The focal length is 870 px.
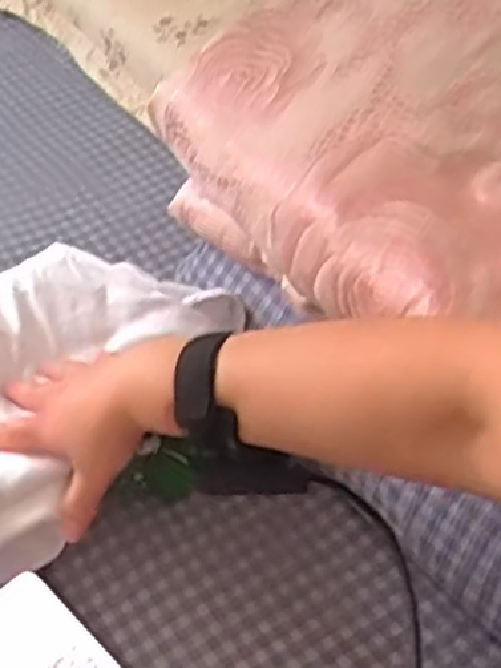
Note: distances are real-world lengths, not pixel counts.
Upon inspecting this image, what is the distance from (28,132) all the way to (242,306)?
443 millimetres

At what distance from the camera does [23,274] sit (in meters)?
0.653

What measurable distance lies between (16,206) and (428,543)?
0.527m

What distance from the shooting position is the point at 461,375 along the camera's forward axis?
36.6 cm

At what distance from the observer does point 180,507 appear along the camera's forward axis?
25.27 inches

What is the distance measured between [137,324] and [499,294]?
25.8 cm

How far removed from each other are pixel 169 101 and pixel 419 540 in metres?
0.368

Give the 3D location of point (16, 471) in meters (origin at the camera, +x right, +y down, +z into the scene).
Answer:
(-0.150, 0.088, 0.542)

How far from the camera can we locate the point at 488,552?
1.800 ft

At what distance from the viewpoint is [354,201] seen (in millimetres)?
547

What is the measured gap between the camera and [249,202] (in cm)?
59.9

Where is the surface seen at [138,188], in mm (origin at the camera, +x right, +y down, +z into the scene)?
(-117, -152, 896)

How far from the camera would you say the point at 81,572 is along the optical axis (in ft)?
1.996

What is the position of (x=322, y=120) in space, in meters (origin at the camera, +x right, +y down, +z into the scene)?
(0.046, -0.141, 0.579)

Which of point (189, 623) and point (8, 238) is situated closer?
point (189, 623)

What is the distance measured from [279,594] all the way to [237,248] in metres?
0.249

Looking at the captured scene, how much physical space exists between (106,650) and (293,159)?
0.348 m

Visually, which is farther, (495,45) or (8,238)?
(8,238)

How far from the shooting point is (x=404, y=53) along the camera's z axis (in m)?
0.591

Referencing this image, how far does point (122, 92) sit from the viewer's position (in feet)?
3.283
